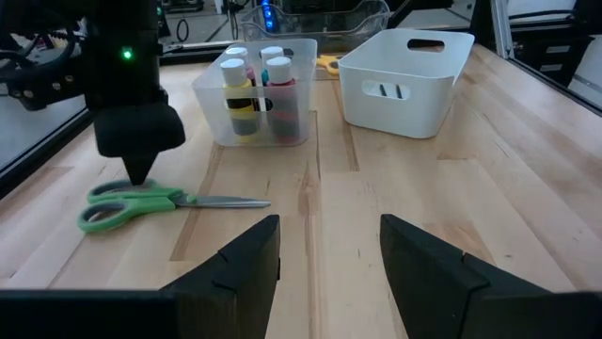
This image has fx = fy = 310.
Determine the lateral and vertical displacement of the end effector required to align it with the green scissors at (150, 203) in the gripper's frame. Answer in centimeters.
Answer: 16 cm to the left / 8 cm down
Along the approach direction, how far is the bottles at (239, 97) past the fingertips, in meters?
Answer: about 0.26 m
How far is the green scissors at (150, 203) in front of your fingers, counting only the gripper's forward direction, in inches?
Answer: about 7 in
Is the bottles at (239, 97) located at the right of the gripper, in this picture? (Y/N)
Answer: N
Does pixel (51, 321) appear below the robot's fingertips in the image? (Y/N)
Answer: Y
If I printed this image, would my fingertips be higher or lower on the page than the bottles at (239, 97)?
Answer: lower
